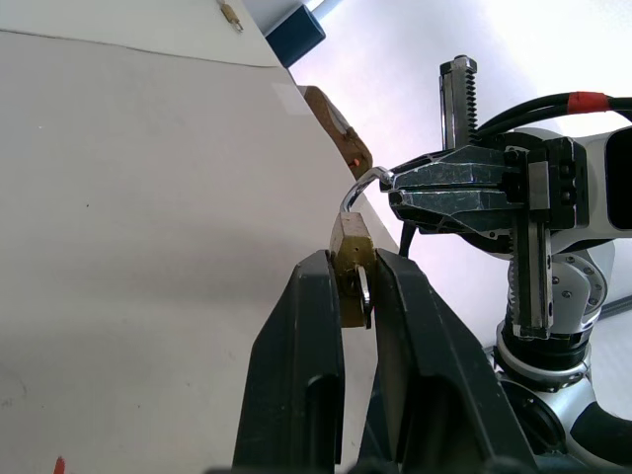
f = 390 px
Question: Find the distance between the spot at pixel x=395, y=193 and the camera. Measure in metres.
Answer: 0.109 m

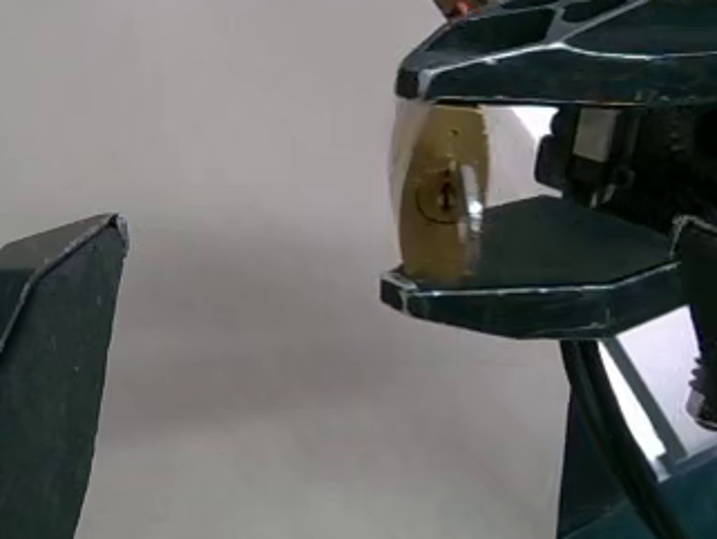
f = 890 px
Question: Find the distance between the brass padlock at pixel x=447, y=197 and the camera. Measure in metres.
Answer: 0.114 m

